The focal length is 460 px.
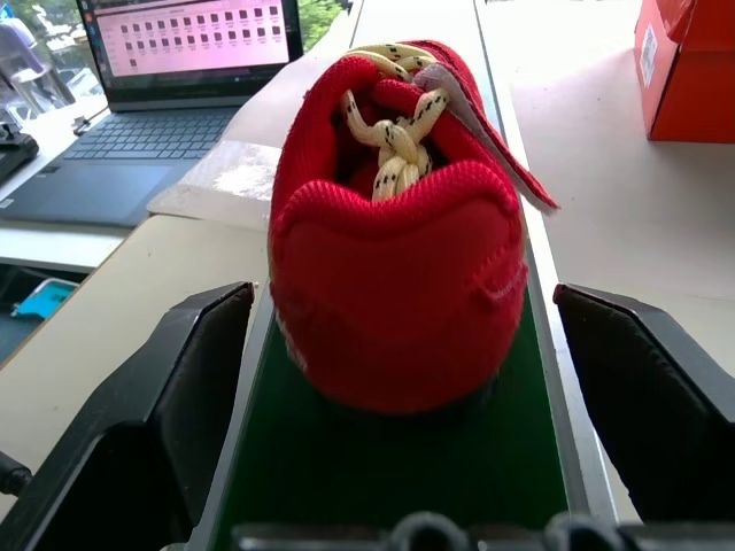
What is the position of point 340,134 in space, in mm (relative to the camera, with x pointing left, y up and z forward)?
(5, 28, 88)

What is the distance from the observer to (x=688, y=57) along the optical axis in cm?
25.2

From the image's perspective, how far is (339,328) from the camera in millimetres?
77

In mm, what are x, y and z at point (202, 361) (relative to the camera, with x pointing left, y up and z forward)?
(26, -13, 72)

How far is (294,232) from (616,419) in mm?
62

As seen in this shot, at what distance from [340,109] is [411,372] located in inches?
2.02

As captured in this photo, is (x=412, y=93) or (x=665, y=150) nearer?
(x=412, y=93)

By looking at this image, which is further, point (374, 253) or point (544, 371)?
point (544, 371)

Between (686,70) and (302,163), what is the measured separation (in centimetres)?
27.8

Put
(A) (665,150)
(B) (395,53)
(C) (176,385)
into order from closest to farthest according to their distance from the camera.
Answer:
(C) (176,385), (B) (395,53), (A) (665,150)

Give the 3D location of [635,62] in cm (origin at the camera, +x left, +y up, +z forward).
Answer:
(-21.8, 17.5, 36.4)

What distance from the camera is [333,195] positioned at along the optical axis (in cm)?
6.9

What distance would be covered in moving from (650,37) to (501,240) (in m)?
0.34

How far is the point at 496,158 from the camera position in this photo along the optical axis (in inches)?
3.28

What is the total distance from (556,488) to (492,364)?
29 millimetres

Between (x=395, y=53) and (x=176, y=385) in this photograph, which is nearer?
(x=176, y=385)

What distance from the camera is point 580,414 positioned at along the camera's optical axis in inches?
3.76

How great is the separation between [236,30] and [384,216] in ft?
2.20

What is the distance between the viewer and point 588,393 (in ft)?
0.28

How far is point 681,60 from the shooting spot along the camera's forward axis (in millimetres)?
254

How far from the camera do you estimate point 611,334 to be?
79 millimetres

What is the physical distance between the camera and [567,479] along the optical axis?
0.292 feet

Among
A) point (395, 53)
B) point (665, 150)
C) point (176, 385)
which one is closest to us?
point (176, 385)
